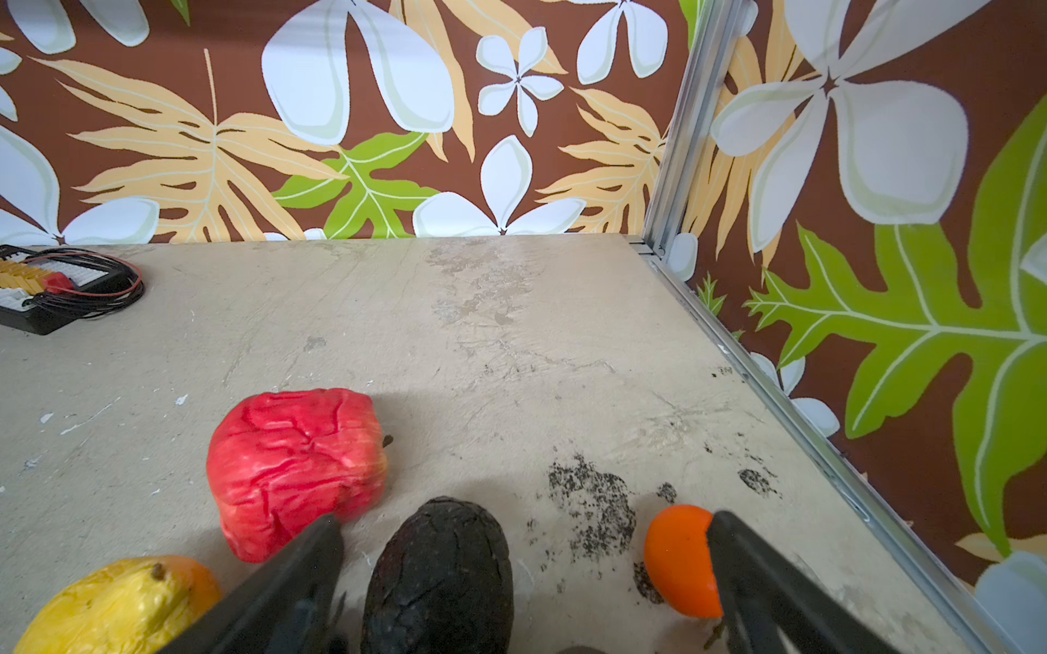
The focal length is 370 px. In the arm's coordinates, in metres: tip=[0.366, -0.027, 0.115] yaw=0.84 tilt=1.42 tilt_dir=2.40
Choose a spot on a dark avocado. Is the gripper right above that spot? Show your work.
Dark avocado: at (438, 579)
Going straight down, the gripper lands at: (513, 630)
Gap right in the image ≈ -0.026 m
Gap up in the image ≈ 0.009 m
Image right, in the arm's axes = (cos(yaw), sin(yaw)) = (cos(0.84), sin(0.84)) = (0.667, 0.745)
Image up, in the arm's axes = (-sin(yaw), cos(yaw)) = (-0.745, 0.667)
Move = gap right · image right + gap up · image up = -0.026 · (0.667, 0.745) + 0.009 · (-0.745, 0.667) = (-0.024, -0.013) m
Goal = tip + move = (0.366, -0.027) + (-0.024, -0.013) = (0.342, -0.040) m
Length of the move = √((-0.024)² + (-0.013)²) = 0.027 m
Lined up (within 0.02 m)? 0.027 ≥ 0.02, so no
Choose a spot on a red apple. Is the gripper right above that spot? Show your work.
Red apple: at (297, 464)
Going straight down, the gripper lands at: (513, 630)
Gap right in the image ≈ -0.091 m
Gap up in the image ≈ 0.043 m
Image right, in the arm's axes = (cos(yaw), sin(yaw)) = (cos(0.84), sin(0.84)) = (0.667, 0.745)
Image up, in the arm's axes = (-sin(yaw), cos(yaw)) = (-0.745, 0.667)
Move = gap right · image right + gap up · image up = -0.091 · (0.667, 0.745) + 0.043 · (-0.745, 0.667) = (-0.093, -0.039) m
Goal = tip + move = (0.366, -0.027) + (-0.093, -0.039) = (0.273, -0.066) m
Length of the move = √((-0.093)² + (-0.039)²) = 0.101 m
Lined up (within 0.02 m)? 0.101 ≥ 0.02, so no
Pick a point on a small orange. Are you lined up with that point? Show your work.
Small orange: at (680, 559)
Going straight down, the gripper lands at: (513, 630)
Gap right in the image ≈ 0.075 m
Gap up in the image ≈ 0.029 m
Image right, in the arm's axes = (cos(yaw), sin(yaw)) = (cos(0.84), sin(0.84)) = (0.667, 0.745)
Image up, in the arm's axes = (-sin(yaw), cos(yaw)) = (-0.745, 0.667)
Move = gap right · image right + gap up · image up = 0.075 · (0.667, 0.745) + 0.029 · (-0.745, 0.667) = (0.028, 0.075) m
Goal = tip + move = (0.366, -0.027) + (0.028, 0.075) = (0.394, 0.048) m
Length of the move = √(0.028² + 0.075²) = 0.080 m
Lined up (within 0.02 m)? 0.080 ≥ 0.02, so no
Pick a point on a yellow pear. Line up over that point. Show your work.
Yellow pear: at (113, 605)
Going straight down, the gripper lands at: (513, 630)
Gap right in the image ≈ -0.129 m
Gap up in the image ≈ -0.001 m
Image right, in the arm's axes = (cos(yaw), sin(yaw)) = (cos(0.84), sin(0.84)) = (0.667, 0.745)
Image up, in the arm's axes = (-sin(yaw), cos(yaw)) = (-0.745, 0.667)
Move = gap right · image right + gap up · image up = -0.129 · (0.667, 0.745) + (-0.001) · (-0.745, 0.667) = (-0.085, -0.097) m
Goal = tip + move = (0.366, -0.027) + (-0.085, -0.097) = (0.281, -0.124) m
Length of the move = √((-0.085)² + (-0.097)²) = 0.129 m
Lined up already (within 0.02 m)? 0.129 ≥ 0.02, so no
